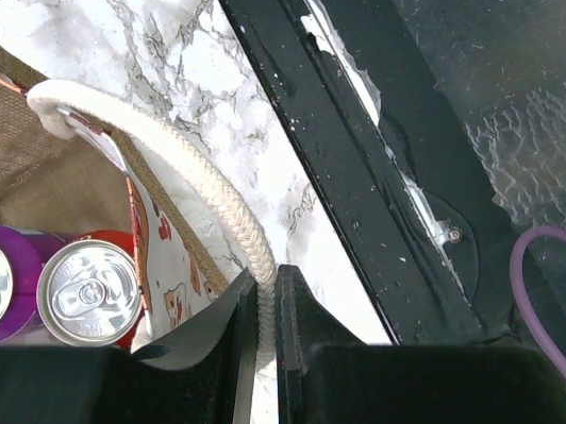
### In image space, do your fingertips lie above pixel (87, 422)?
Yes.

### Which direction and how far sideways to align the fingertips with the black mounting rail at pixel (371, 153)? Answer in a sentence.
The left/right gap between the gripper fingers and the black mounting rail at pixel (371, 153) measures 7.4 centimeters to the right.

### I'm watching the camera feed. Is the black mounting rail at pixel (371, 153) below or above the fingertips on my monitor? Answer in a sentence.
In the image, the black mounting rail at pixel (371, 153) is above the fingertips.

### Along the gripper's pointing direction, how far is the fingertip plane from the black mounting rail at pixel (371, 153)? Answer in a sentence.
The approach-axis offset between the TCP and the black mounting rail at pixel (371, 153) is 17.3 centimeters.

